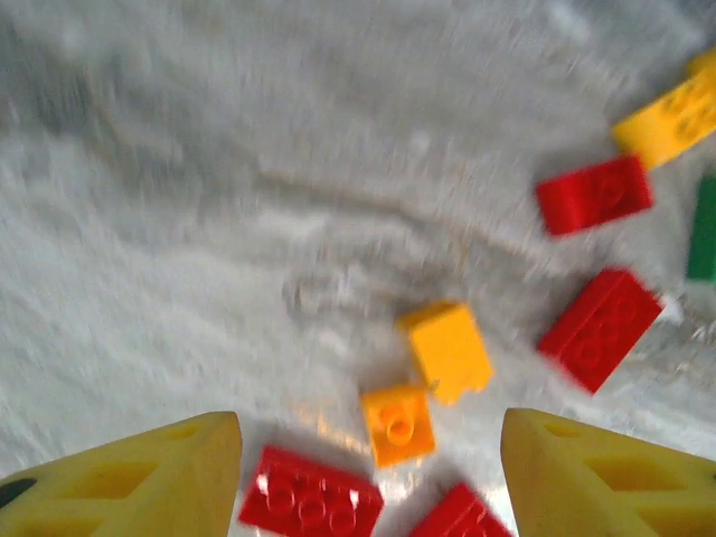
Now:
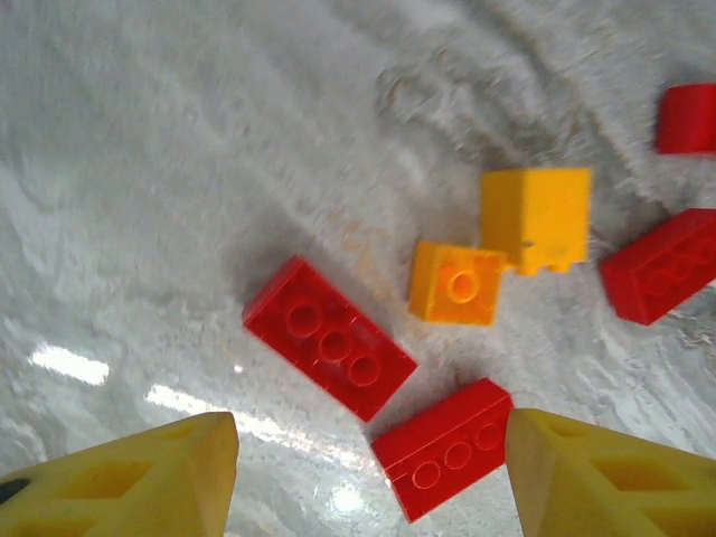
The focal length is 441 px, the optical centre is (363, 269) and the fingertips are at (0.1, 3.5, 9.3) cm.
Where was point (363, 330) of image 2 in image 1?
[331, 491]
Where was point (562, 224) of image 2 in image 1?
[460, 358]
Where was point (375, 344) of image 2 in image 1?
[344, 498]
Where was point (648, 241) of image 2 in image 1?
[571, 314]
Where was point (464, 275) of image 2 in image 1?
[398, 420]
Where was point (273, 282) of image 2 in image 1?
[253, 476]
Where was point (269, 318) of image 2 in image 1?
[254, 508]
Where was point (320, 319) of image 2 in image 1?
[293, 496]
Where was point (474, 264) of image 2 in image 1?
[403, 408]
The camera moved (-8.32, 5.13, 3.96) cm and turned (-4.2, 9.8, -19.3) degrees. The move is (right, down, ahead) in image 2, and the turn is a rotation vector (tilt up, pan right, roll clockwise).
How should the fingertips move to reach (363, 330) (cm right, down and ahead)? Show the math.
Match in image 1: (331, 491)
Lens distortion: small
With the camera's turn undone = (331, 491) rotated by (4.2, -9.8, 19.3) degrees = (189, 425)
Disparity in x = 189 - 363 = -174 px
Pixels from centre = 189 - 363 = -174 px
Depth = (focal length × move right - pixels from centre × move ahead) / disparity = (441 × (-8.32) - (-174) × 3.96) / (-174) = (-3669.12 - (-689.04)) / (-174) = -2980.08 / (-174) = 17.1 cm
Right of the camera = (x - centre x) × depth / focal length = (363 - 363) × 17.1 / 441 = 0.0 cm
Down from the camera = (y - centre y) × depth / focal length = (330 - 269) × 17.1 / 441 = 2.4 cm
From the fingertips = (right, down, depth) - fingertips = (0.0, 2.4, 17.1) - (0.1, 3.5, 9.3) = (-0.1, -1.1, 7.8) cm
If I closed now, would that point be between the fingertips? no
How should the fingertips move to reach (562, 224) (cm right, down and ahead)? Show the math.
Match in image 1: (460, 358)
Lens distortion: small
With the camera's turn undone = (460, 358) rotated by (4.2, -9.8, 19.3) degrees = (355, 338)
Disparity in x = 355 - 562 = -207 px
Pixels from centre = 355 - 363 = -8 px
Depth = (focal length × move right - pixels from centre × move ahead) / disparity = (441 × (-8.32) - (-8) × 3.96) / (-207) = (-3669.12 - (-31.68)) / (-207) = -3637.44 / (-207) = 17.6 cm
Right of the camera = (x - centre x) × depth / focal length = (562 - 363) × 17.6 / 441 = 7.9 cm
Down from the camera = (y - centre y) × depth / focal length = (224 - 269) × 17.6 / 441 = -1.8 cm
From the fingertips = (right, down, depth) - fingertips = (7.9, -1.8, 17.6) - (0.1, 3.5, 9.3) = (7.8, -5.3, 8.3) cm
If I closed now, would that point be between the fingertips? no
